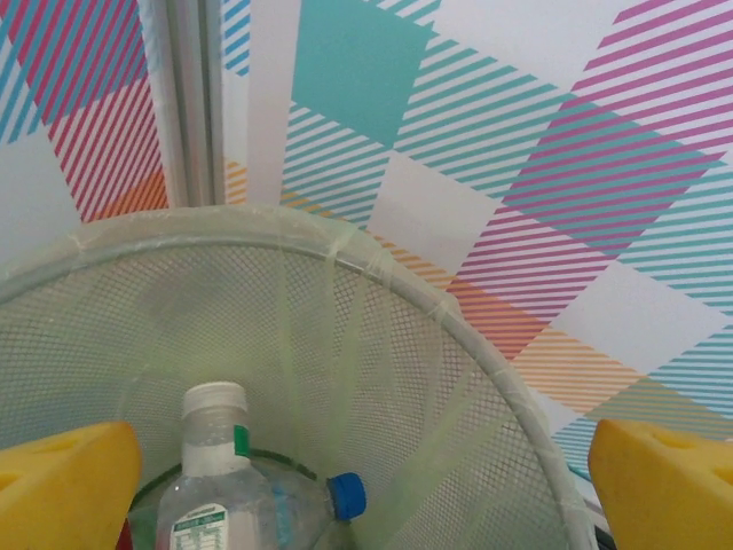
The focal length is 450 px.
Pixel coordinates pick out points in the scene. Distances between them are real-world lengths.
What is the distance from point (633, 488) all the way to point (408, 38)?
0.878 ft

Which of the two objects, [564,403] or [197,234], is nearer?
[197,234]

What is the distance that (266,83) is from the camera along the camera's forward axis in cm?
34.2

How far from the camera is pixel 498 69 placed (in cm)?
26.3

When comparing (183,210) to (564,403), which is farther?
(564,403)

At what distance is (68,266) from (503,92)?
24.8 centimetres

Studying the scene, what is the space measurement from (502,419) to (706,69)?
0.20 metres

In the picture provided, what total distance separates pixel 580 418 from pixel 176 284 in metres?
0.40

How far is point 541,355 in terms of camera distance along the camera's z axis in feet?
1.33

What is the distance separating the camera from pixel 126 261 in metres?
0.20

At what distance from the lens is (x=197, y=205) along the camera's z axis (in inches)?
17.43

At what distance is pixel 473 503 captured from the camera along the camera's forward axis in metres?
0.22

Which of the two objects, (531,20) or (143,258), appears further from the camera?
(531,20)

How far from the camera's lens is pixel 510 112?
0.906 feet

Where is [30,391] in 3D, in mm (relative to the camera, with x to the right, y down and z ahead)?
(-153, 53, 206)

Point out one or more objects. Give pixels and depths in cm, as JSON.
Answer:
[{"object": "white cap", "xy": [215, 398], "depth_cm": 27.1}, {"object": "bin", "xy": [379, 269], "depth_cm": 21.6}, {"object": "blue-capped bottle", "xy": [344, 495], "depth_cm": 33.1}]

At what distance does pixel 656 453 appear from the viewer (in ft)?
0.24

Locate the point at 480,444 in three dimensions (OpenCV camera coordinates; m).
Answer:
(0.056, 0.078, 0.209)
